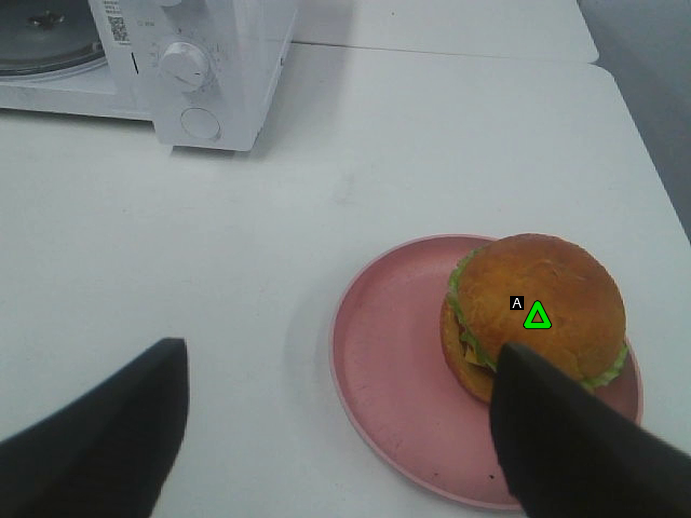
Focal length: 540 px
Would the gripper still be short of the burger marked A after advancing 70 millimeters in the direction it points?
Yes
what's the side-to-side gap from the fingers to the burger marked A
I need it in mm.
Right 111 millimeters
